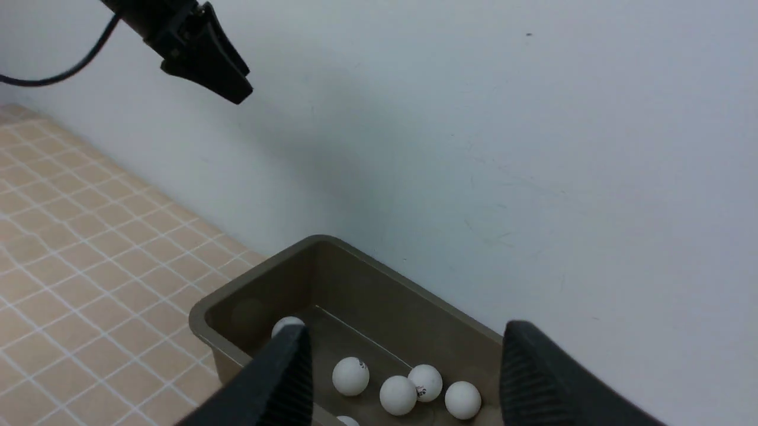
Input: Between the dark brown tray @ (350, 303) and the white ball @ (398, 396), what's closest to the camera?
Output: The white ball
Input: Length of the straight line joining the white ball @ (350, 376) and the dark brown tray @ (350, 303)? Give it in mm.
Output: ~115 millimeters
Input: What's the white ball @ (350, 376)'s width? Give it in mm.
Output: ~40 millimeters
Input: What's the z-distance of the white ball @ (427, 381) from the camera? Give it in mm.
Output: ~599 millimeters
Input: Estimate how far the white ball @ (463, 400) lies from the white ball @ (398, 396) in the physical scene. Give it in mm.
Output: ~74 millimeters
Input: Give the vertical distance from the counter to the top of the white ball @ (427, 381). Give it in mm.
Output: ~37 millimeters
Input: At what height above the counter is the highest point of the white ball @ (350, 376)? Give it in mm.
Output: ~36 millimeters
